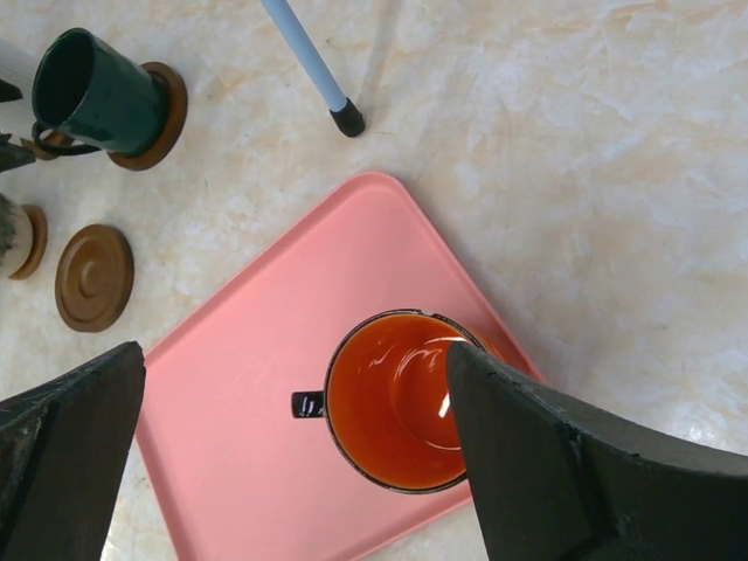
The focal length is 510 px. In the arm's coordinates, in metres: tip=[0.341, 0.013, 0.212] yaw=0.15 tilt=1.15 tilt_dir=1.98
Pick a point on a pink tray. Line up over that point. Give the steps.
Pink tray: pixel (264, 497)
Spot straight below the gripper: (455, 374)
Gap right in the image ≈ -0.147 m
Gap up in the image ≈ -0.088 m
Image right, in the arm's axes = (cos(yaw), sin(yaw)) = (cos(0.15), sin(0.15)) = (0.989, 0.149)
Image up, in the arm's axes = (-sin(yaw), cos(yaw)) = (-0.149, 0.989)
Move = gap right × image right + gap up × image up = -0.147 × (0.989, 0.149) + (-0.088) × (-0.149, 0.989) = (-0.132, -0.109) m
Target = tip + move = (0.341, 0.013) + (-0.132, -0.109) = (0.209, -0.096) m
Length of the move = √((-0.132)² + (-0.109)²) = 0.171 m
Already lined up (within 0.02 m)? 0.171 ≥ 0.02, so no
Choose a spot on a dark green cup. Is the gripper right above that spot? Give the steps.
Dark green cup: pixel (98, 98)
Spot straight below the gripper: (455, 374)
Gap right in the image ≈ -0.261 m
Gap up in the image ≈ 0.227 m
Image right, in the arm's axes = (cos(yaw), sin(yaw)) = (cos(0.15), sin(0.15)) = (0.989, 0.149)
Image up, in the arm's axes = (-sin(yaw), cos(yaw)) = (-0.149, 0.989)
Move = gap right × image right + gap up × image up = -0.261 × (0.989, 0.149) + 0.227 × (-0.149, 0.989) = (-0.292, 0.186) m
Target = tip + move = (0.341, 0.013) + (-0.292, 0.186) = (0.049, 0.199) m
Length of the move = √((-0.292)² + 0.186²) = 0.346 m
Lined up (within 0.02 m)? 0.346 ≥ 0.02, so no
